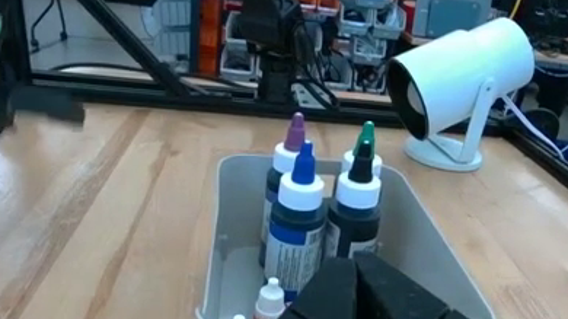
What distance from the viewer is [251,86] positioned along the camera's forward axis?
75.1 cm

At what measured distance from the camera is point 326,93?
72.0 cm

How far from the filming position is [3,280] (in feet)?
1.073

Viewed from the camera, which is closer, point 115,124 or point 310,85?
point 115,124

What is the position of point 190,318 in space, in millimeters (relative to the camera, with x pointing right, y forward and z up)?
(-62, 309, -105)

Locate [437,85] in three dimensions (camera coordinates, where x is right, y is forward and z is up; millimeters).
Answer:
(175, 534, 84)

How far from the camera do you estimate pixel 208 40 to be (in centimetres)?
252.8

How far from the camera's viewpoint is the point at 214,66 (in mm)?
2504

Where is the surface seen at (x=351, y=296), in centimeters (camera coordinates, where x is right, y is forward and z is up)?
(1.2, 7.9, -2.3)

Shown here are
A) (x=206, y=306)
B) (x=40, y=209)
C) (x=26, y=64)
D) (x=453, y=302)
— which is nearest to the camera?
(x=206, y=306)

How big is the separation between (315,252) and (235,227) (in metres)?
0.093

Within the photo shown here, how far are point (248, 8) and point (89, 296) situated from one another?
1.461ft

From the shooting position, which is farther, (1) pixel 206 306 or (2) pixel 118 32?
(2) pixel 118 32

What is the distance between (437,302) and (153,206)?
0.389 metres

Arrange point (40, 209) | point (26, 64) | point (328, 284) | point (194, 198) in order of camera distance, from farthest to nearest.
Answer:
point (26, 64)
point (194, 198)
point (40, 209)
point (328, 284)

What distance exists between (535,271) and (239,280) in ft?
0.846

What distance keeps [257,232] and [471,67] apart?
1.069 feet

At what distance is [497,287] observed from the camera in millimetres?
373

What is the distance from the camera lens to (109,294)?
323 mm

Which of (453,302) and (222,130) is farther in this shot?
(222,130)

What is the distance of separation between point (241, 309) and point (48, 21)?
403.0cm

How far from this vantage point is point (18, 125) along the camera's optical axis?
1.879ft

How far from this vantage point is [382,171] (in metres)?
0.365
